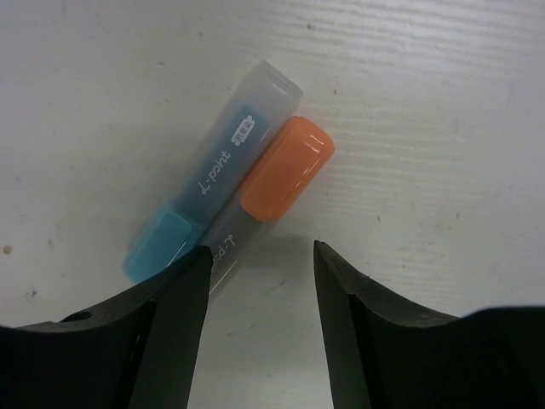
**What's the as-the-crow-flies distance from the point at [450, 137] to the point at [343, 195]? Use centimetres. Number only.**
5.3

**How far does the camera sit from the point at [386, 53]? Use centimetres. Number only.**
13.9

**What distance separates the point at [450, 137] from the camera? Use centimetres. Number only.**
14.7

**What is the true 3D distance from the point at [386, 53] to the point at [353, 185]? Use centimetres. Number only.**
5.7

**What distance is the point at [343, 351] from the camera at? Use centimetres. Number only.**
8.5

